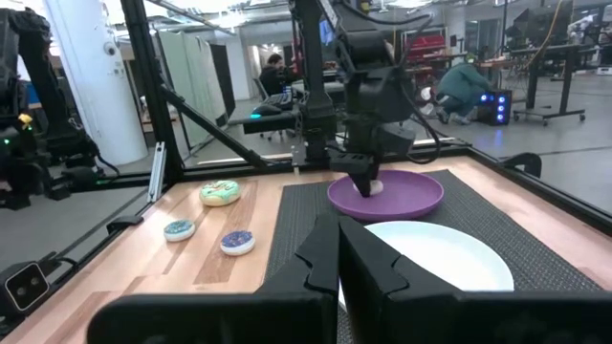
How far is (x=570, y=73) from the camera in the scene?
11.551ft

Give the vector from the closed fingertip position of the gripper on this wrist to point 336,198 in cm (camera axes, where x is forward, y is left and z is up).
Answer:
(45.2, -4.3, -2.5)

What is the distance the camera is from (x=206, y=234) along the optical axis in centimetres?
51.1

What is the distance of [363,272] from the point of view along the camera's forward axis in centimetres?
7.1

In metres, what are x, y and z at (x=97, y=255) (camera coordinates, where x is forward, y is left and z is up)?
(0.481, 0.329, -0.127)

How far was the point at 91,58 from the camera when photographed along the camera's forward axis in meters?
3.17

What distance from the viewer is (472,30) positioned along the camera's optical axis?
3777 millimetres

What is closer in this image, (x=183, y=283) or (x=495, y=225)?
(x=183, y=283)

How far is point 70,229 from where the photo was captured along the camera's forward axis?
2449 millimetres

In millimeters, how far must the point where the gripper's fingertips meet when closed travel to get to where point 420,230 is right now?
348

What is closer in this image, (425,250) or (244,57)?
(425,250)

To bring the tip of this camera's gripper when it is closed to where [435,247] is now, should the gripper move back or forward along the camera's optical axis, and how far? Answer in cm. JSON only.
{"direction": "forward", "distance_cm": 28.8}

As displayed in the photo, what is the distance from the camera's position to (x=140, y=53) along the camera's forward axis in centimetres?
67.7

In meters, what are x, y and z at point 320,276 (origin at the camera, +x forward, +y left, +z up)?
(0.064, -0.003, -0.021)

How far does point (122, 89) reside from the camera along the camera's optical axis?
11.139 feet

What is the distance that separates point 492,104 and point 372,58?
12.377ft

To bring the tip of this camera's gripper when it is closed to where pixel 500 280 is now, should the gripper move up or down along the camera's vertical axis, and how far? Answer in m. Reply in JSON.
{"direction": "down", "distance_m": 0.090}

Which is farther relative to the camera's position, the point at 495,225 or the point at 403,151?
the point at 403,151

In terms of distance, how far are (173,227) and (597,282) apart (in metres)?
0.56

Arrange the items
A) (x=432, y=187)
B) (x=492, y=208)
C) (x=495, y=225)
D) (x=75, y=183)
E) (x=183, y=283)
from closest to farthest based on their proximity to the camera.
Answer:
(x=183, y=283), (x=495, y=225), (x=492, y=208), (x=432, y=187), (x=75, y=183)

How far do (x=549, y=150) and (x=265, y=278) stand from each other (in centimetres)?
316.0

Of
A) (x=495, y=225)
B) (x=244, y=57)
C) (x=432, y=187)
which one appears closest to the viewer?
(x=495, y=225)

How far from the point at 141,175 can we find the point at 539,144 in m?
3.31

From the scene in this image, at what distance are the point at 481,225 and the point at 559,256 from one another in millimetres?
98

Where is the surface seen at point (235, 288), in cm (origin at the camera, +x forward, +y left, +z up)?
(37.6, 8.6, -13.8)

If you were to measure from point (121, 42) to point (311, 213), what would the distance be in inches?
152.11

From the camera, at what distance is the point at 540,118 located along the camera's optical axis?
3.63 meters
